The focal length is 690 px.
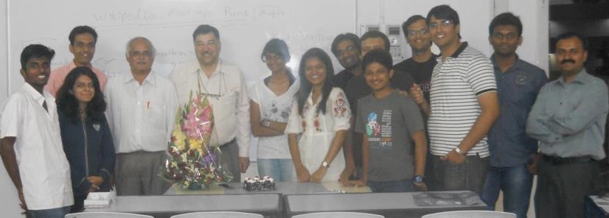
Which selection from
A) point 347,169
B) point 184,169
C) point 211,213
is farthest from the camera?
point 347,169

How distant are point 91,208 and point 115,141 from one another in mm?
1685

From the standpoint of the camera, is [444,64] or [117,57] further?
[117,57]

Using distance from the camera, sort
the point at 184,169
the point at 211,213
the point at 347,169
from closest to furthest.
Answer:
the point at 211,213 → the point at 184,169 → the point at 347,169

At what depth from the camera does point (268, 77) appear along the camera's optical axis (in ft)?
16.8

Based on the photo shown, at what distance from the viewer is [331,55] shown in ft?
16.8

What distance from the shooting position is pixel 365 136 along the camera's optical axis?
13.8 feet

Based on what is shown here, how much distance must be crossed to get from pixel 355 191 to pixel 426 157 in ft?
2.57

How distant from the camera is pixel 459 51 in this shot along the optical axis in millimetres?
4086

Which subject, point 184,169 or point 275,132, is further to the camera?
point 275,132

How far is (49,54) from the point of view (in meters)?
4.15

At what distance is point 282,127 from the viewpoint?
4926 mm

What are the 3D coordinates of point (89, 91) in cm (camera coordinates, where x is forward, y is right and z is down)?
(430, -134, -11)

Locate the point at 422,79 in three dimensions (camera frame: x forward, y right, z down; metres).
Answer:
(4.57, 0.79, -0.20)

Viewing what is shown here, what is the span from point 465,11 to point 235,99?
186 centimetres

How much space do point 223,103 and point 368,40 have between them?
3.77 ft

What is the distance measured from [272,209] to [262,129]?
6.30 ft

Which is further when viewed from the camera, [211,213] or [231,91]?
[231,91]

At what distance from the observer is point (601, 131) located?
4.09 m

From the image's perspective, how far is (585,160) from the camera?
159 inches

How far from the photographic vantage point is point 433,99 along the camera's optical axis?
419cm

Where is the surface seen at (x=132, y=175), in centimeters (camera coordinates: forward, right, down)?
(481, -120, 47)

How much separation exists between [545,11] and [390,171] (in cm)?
204
